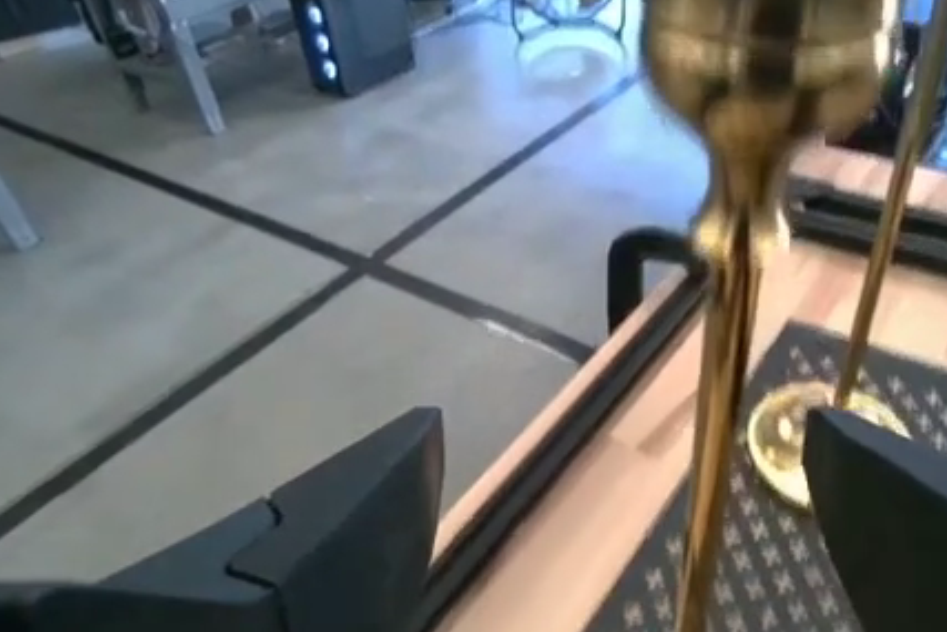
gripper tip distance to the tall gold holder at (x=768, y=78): 0.056 meters
